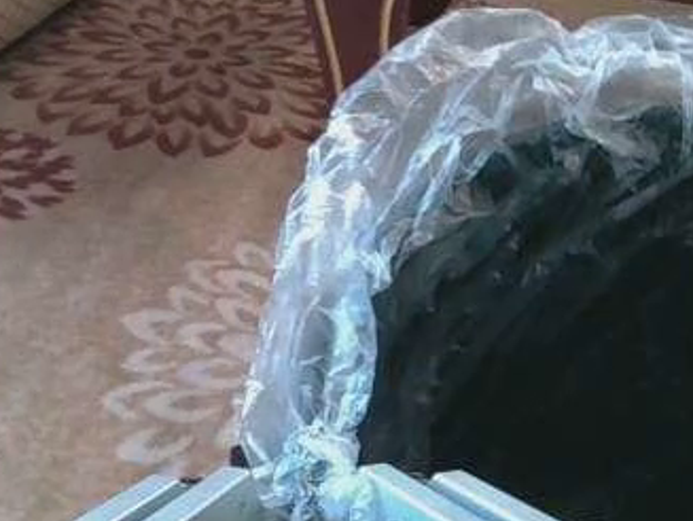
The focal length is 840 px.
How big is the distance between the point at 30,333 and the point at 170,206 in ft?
0.787

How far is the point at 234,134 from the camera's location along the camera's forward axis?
3.405 feet

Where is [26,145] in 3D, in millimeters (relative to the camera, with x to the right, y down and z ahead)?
(-380, -138, 957)

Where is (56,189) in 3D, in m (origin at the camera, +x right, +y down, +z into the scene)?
(-0.320, -0.078, 0.892)

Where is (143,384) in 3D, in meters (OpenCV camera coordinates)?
(-0.169, 0.103, 0.680)

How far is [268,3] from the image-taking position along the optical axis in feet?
4.657

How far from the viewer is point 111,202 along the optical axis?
2.910ft

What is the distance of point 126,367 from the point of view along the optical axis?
0.693 meters

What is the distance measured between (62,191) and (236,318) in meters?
0.278

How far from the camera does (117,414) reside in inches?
25.59

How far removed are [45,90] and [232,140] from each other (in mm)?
274

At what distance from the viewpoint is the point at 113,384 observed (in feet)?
2.214

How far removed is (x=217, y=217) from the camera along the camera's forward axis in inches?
35.06

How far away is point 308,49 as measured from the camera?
1.280 metres

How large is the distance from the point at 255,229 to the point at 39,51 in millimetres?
518

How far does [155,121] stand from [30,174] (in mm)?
193

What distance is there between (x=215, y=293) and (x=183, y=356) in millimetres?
93

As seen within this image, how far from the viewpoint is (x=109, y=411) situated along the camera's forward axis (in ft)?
2.135
